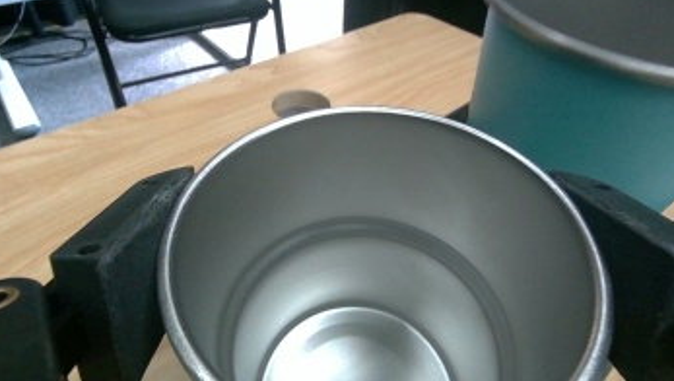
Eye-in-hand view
The estimated depth of the point at (504, 179) from the camera is 0.089 m.
The estimated depth of the point at (259, 26) from the camera is 1.814 m.
The estimated depth of the point at (208, 59) from the camera is 1.601 m.
The estimated depth of the point at (113, 364) from the camera is 0.068 m.
The estimated depth of the point at (665, 172) from the camera is 0.111 m.
The estimated depth of the point at (68, 72) from the camera is 1.511 m.
Measured from the camera, the point at (507, 20) is 0.107 m away.
Measured in 3D, the distance from the point at (504, 179) to the point at (68, 72) is 1.803 m.
